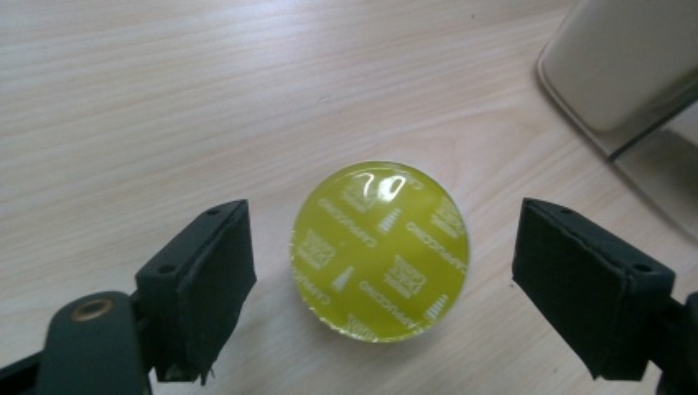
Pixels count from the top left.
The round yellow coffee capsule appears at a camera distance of 10.4 cm.
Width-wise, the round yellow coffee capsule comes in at 5.1 cm.
